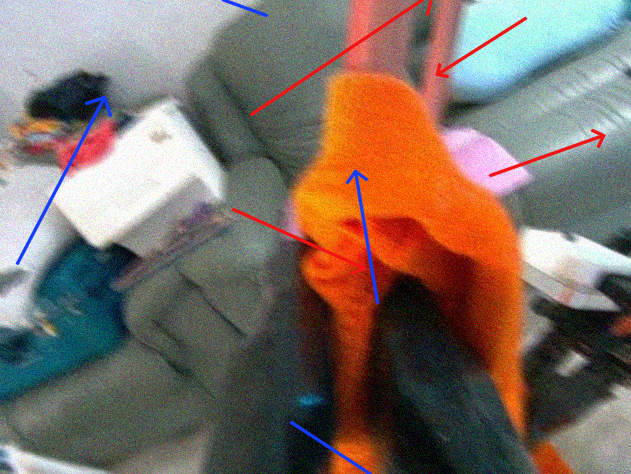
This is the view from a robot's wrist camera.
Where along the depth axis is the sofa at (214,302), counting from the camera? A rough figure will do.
1.10 metres
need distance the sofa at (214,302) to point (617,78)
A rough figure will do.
1.09 metres
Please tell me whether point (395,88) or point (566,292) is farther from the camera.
point (566,292)
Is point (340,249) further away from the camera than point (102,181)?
nope
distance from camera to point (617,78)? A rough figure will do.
0.96 metres
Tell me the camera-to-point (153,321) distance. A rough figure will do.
1.09 metres
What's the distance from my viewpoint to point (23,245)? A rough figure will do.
1.06 metres
